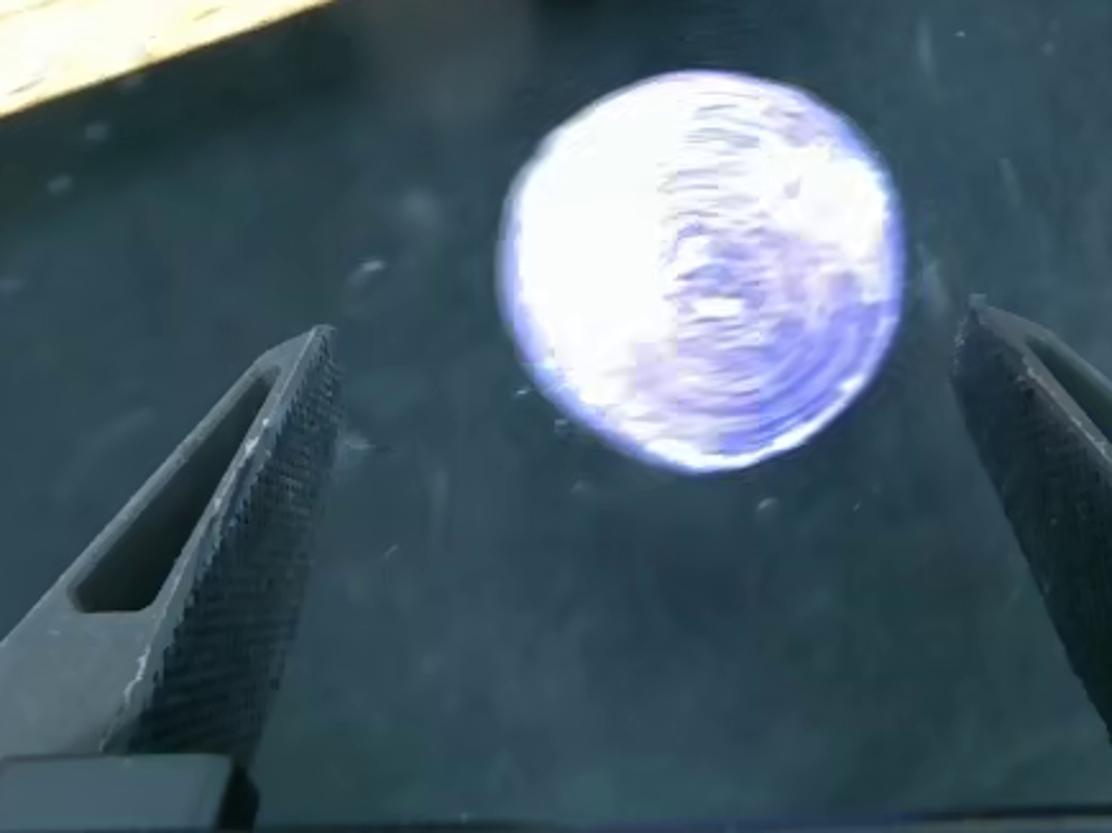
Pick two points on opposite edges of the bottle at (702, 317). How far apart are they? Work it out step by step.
Physical span ≈ 6.2 cm
Edges: (702, 72), (702, 471)
Apparent span = 471 − 72 = 399 px
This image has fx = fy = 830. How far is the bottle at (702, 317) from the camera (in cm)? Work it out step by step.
Distance = focal length × physical span ÷ apparent span = 830 × 6.2 ÷ 399 = 12.9 cm
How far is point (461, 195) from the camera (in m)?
0.230
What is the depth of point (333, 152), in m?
0.224
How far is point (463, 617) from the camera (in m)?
0.250
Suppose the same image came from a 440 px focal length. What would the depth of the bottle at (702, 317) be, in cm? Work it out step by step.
Distance = focal length × physical span ÷ apparent span = 440 × 6.2 ÷ 399 = 6.8 cm
